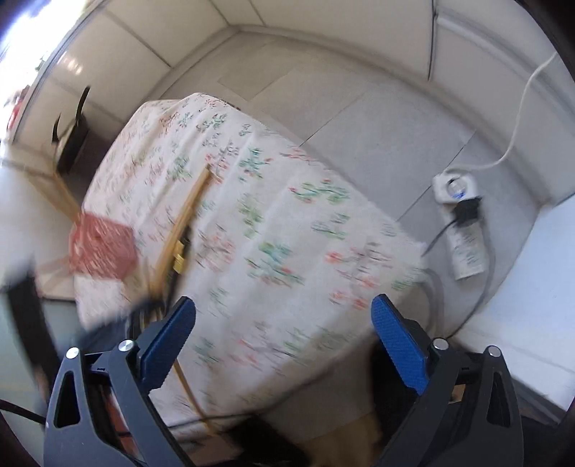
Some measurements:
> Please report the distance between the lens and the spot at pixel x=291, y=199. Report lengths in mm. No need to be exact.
209
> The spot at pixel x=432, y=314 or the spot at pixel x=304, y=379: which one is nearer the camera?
spot at pixel x=304, y=379
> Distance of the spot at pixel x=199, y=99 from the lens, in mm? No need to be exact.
319
